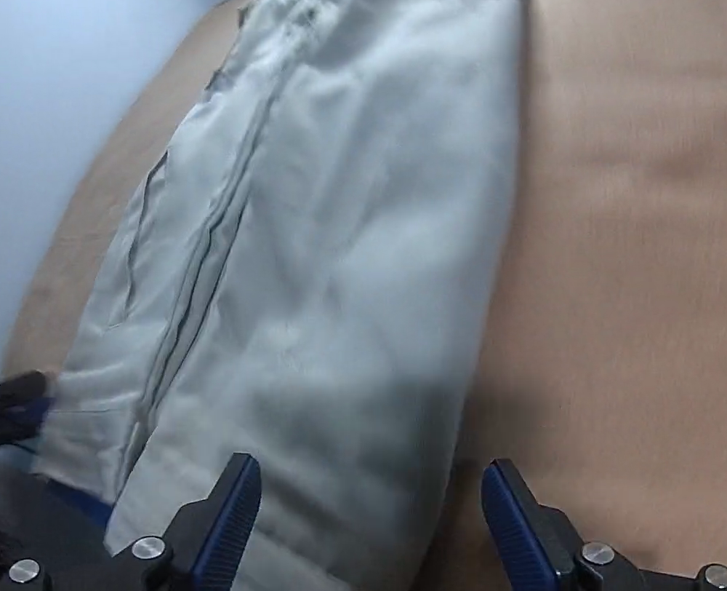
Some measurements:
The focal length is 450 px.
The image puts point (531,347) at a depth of 15.6 cm.
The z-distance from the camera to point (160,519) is 16.7 cm.
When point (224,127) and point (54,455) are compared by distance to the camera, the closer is point (54,455).
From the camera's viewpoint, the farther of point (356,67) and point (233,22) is point (233,22).
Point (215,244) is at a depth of 25.2 cm.
